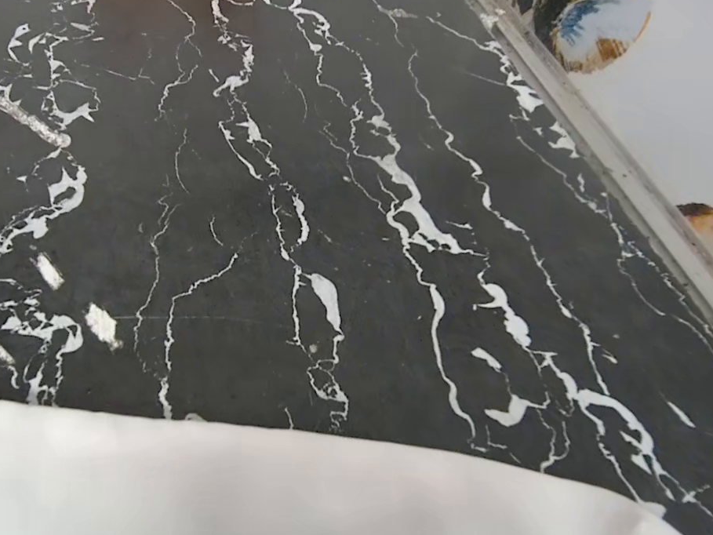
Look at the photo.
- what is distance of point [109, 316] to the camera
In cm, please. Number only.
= 19.1
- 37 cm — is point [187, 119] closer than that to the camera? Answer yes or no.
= Yes
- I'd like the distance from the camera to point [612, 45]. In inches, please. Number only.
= 14.4
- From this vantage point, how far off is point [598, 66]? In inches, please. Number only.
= 14.9
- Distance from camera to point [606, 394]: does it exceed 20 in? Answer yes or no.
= No
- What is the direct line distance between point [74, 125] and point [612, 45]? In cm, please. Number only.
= 32.7
